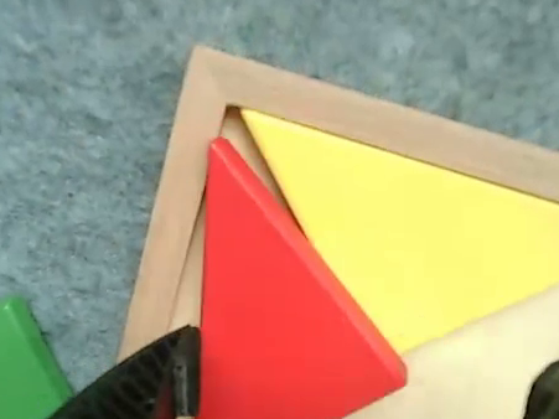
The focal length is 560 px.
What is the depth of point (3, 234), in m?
0.14
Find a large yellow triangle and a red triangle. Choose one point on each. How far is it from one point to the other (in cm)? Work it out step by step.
Large yellow triangle: pixel (433, 247), depth ≈ 12.5 cm
Red triangle: pixel (295, 358), depth ≈ 12.4 cm
Difference in the image plane ≈ 3.9 cm
Depth difference = 12.5 - 12.4 = 0.1 cm
Straight-line distance = sqrt(difference in the image plane^2 + depth difference^2) = sqrt(3.9^2 + 0.1^2) = 3.9 cm
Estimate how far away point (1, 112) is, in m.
0.13
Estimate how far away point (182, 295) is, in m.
0.14
